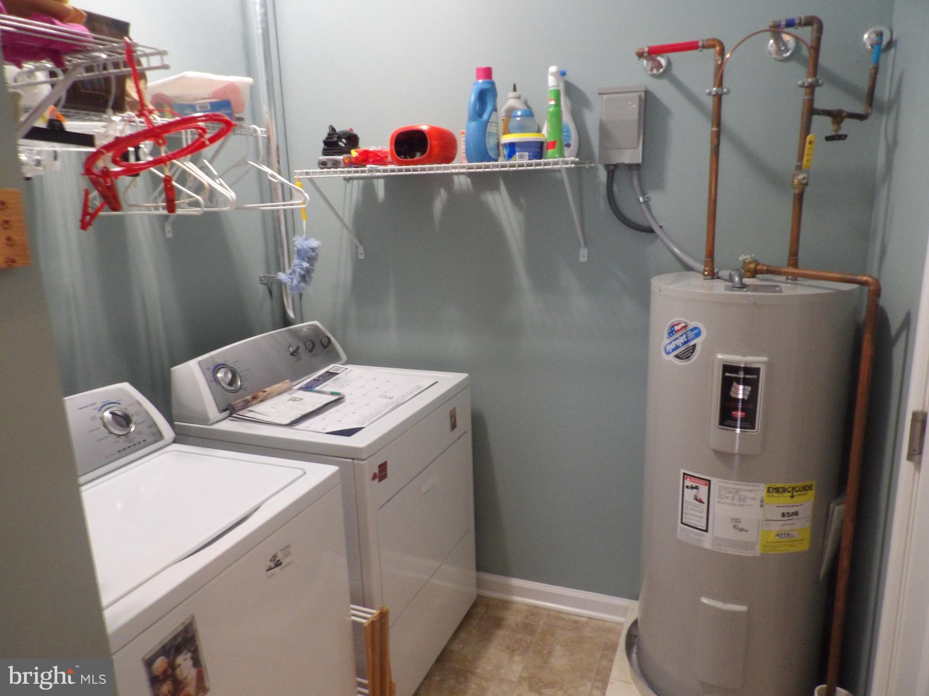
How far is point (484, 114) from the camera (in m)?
1.88
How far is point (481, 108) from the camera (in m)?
1.88
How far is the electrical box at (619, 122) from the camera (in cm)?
197.2
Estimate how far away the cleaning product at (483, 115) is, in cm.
191.7
